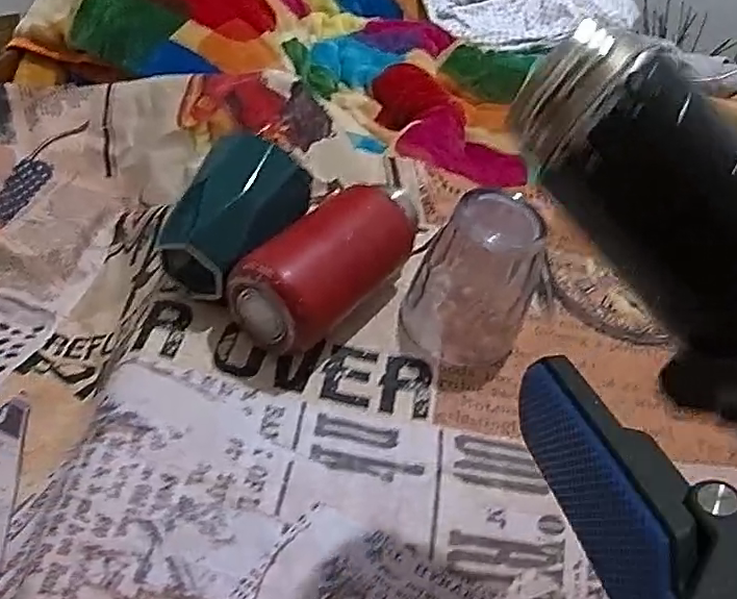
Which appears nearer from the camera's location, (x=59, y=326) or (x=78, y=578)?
(x=78, y=578)

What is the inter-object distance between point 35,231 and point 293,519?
0.375 meters

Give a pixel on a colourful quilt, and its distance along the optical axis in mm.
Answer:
(274, 10), 773 mm

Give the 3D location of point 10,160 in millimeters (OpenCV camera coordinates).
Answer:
(-376, -138, 591)

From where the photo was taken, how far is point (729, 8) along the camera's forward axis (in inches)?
77.34

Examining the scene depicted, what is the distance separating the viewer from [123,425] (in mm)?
303

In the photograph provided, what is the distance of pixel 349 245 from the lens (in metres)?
0.354

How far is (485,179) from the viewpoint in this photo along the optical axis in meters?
0.679

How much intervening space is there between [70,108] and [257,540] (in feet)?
1.887

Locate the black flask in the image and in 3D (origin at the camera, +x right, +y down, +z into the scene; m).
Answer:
(711,229), at (0.095, -0.015, 0.157)

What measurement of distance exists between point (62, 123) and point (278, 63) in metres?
0.264

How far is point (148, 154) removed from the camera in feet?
1.994

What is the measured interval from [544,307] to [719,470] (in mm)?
165

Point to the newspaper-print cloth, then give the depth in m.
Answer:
(211,510), 0.285 m

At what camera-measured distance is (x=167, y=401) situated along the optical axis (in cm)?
32.0

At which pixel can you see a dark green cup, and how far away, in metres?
[232, 203], 0.349 metres

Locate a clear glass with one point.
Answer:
[472, 286]

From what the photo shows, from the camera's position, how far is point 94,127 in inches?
25.10

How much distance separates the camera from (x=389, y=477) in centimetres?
31.7

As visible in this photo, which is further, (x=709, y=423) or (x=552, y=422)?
(x=709, y=423)

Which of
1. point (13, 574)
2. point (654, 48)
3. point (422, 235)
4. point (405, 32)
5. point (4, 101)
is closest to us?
point (654, 48)

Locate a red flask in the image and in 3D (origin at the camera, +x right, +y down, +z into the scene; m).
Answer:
(321, 266), at (-0.025, -0.018, 0.338)

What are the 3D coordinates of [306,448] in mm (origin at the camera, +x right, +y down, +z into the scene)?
(-29, 76, 320)
